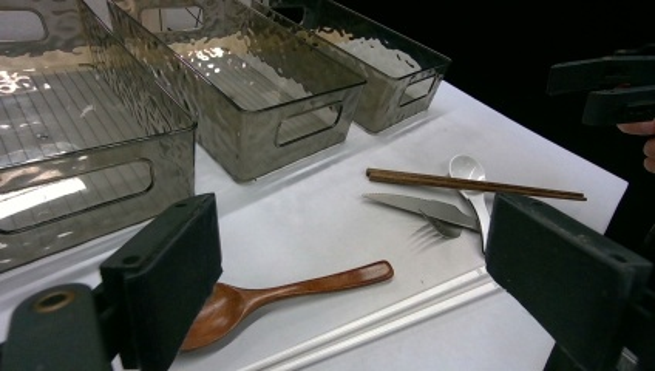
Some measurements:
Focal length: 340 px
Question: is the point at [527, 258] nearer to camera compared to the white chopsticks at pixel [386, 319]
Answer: yes

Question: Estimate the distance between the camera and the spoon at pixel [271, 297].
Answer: 223 millimeters

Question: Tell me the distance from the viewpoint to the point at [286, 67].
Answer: 431 millimeters

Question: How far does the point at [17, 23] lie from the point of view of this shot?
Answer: 328 millimeters

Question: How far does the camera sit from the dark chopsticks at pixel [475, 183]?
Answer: 366 millimeters

